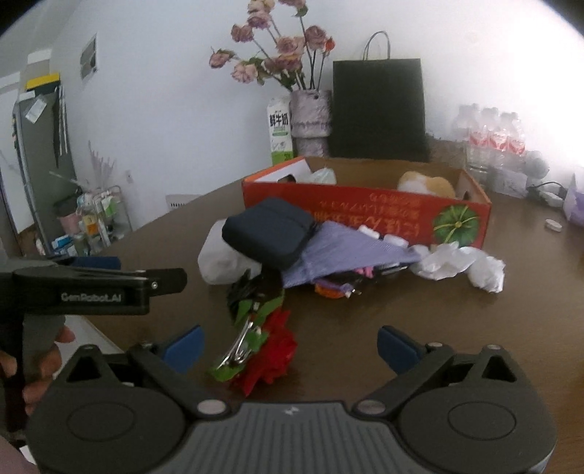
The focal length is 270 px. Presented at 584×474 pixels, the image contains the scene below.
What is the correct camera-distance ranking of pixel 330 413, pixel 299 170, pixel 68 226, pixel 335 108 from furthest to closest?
pixel 68 226
pixel 335 108
pixel 299 170
pixel 330 413

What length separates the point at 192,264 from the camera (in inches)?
13.07

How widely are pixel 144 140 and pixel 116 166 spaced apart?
43.8cm

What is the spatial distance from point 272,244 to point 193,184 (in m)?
1.157

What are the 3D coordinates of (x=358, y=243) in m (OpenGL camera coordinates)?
(0.067, 0.021, -0.273)

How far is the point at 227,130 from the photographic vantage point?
0.992 m

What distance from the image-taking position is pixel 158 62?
95.3cm

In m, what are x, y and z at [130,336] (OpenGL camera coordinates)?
(-0.157, -0.071, -0.222)

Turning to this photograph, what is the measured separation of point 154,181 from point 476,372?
162.6 centimetres

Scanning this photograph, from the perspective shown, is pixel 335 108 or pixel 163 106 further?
pixel 163 106

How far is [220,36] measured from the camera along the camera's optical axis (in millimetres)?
775

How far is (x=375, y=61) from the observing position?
553 mm

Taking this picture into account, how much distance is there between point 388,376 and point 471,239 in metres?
0.207

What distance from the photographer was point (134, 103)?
1.147 metres

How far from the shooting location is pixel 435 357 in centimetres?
7.6

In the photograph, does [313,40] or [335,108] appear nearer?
[313,40]

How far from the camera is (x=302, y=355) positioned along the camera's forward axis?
0.644 ft

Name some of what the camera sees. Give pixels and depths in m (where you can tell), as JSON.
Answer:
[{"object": "plush toy", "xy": [427, 184], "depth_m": 0.393}, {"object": "white wads", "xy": [464, 264], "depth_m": 0.230}, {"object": "fabric bloom", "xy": [270, 354], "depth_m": 0.169}, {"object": "metal clip", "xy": [237, 348]}, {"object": "lilac cloth", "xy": [350, 255], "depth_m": 0.256}, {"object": "dark pouch", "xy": [270, 235], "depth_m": 0.240}]
